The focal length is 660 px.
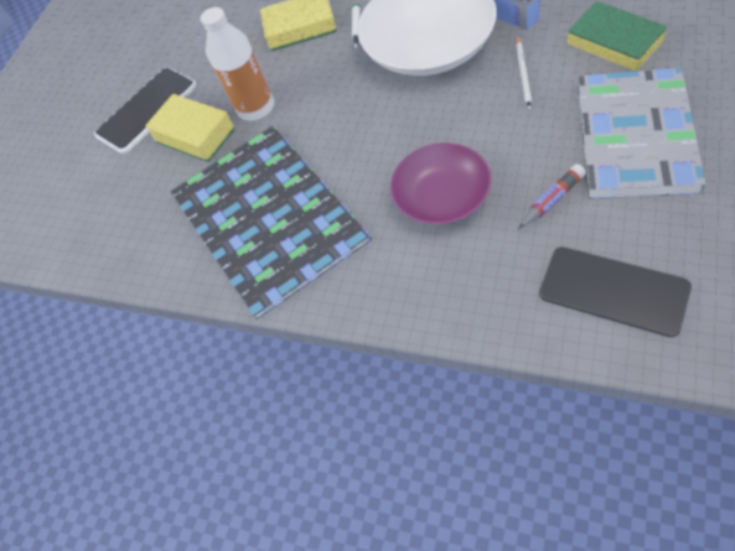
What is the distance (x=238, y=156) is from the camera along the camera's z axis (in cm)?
92.3

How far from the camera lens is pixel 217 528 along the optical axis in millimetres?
1444

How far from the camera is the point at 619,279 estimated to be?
0.722 metres

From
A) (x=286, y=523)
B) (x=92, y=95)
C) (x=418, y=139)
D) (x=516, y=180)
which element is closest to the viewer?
(x=516, y=180)

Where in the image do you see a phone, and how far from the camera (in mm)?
(143, 109), 1012 mm

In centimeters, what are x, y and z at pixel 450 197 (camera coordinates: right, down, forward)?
(10.3, -9.7, 82.5)

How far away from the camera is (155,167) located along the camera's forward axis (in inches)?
37.68

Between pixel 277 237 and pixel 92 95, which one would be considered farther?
pixel 92 95

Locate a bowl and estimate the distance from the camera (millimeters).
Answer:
(426, 24), 988 millimeters

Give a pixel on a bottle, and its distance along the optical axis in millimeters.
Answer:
[236,67], 882 millimeters

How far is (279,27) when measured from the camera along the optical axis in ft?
3.308

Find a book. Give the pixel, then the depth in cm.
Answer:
(638, 135), 79.6 cm

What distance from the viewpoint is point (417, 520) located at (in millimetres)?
1369

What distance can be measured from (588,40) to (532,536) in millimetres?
934

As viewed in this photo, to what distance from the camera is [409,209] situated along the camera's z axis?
32.13 inches

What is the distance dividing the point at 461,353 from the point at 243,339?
102.6cm

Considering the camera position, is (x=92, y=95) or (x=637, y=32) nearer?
(x=637, y=32)

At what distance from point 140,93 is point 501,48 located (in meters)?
0.551

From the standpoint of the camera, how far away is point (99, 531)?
1.492m

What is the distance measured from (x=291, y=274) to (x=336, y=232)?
77 mm

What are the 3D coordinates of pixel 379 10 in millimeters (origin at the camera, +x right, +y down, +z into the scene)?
(18, -394, 982)
